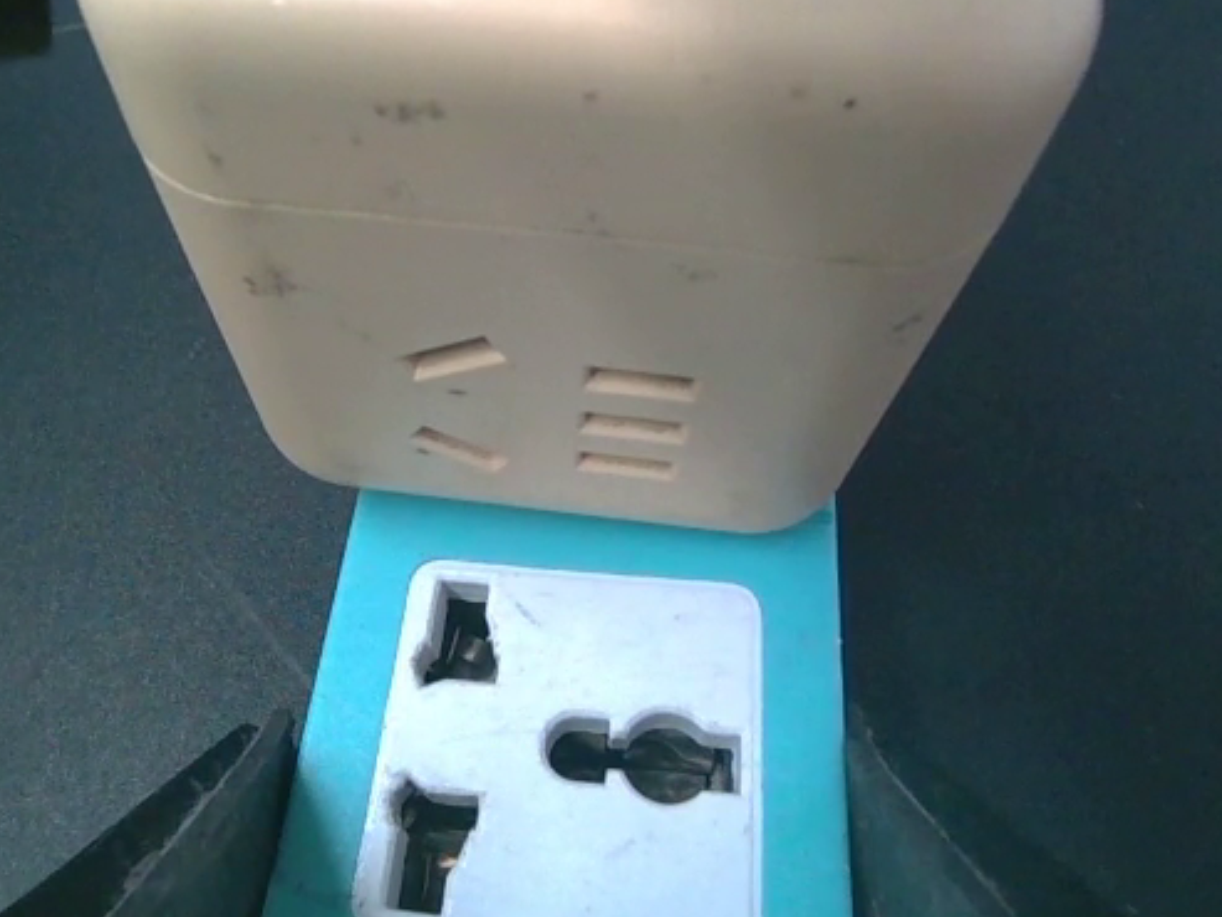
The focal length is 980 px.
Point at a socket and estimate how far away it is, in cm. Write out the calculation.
Pixel: (566, 809)
Edges: (379, 738), (760, 787)
Size in the image = √((760 − 379)² + (787 − 738)²) = 384 px
Real size ≈ 3.3 cm
Depth = focal length × real size ÷ size in the image = 980 × 3.3 ÷ 384 = 8.4 cm
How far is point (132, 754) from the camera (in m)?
0.117
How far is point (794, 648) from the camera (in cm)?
8.9
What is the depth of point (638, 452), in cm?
8.1
